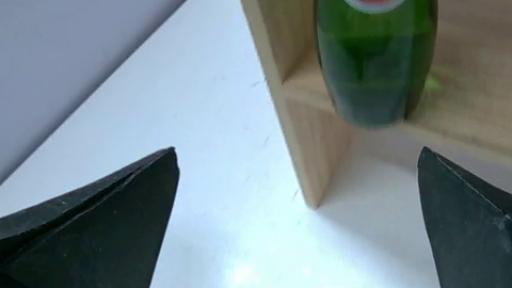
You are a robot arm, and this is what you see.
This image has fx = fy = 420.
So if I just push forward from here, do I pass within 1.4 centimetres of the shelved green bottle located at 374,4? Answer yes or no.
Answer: no
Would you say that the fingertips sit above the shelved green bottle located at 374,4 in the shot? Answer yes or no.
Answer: no
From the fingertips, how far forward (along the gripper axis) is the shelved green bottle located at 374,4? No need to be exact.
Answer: ~0.08 metres
